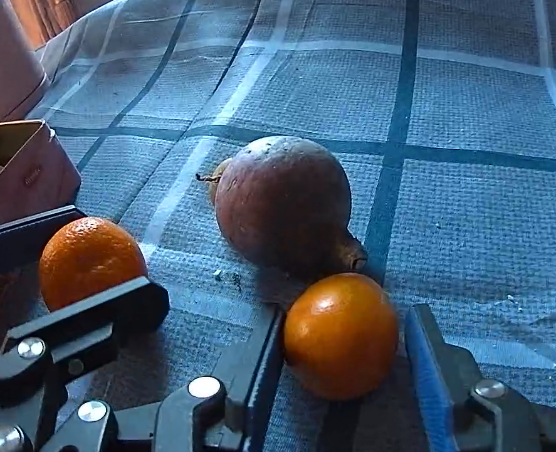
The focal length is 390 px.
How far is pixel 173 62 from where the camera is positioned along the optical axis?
0.30 metres

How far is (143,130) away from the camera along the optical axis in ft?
0.82

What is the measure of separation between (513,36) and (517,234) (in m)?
0.18

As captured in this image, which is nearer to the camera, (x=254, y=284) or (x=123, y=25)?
(x=254, y=284)

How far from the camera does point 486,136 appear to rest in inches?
7.00

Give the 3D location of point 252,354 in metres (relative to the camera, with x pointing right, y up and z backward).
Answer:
(-0.007, -0.032, -0.093)

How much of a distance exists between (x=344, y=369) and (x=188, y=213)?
4.52 inches

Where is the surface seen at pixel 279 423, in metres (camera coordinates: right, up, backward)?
(-0.002, -0.064, -0.115)

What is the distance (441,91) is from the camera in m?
0.21

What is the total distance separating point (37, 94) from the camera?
1.216 ft

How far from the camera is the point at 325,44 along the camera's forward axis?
25.9 centimetres

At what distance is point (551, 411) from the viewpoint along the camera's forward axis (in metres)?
0.06

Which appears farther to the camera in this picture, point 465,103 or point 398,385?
point 465,103

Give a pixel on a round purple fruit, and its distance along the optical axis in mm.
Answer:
(286, 209), 121 mm

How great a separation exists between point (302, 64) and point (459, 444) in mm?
253

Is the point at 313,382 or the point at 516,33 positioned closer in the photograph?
the point at 313,382

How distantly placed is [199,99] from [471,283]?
0.708 feet

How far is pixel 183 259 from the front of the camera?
0.17 metres
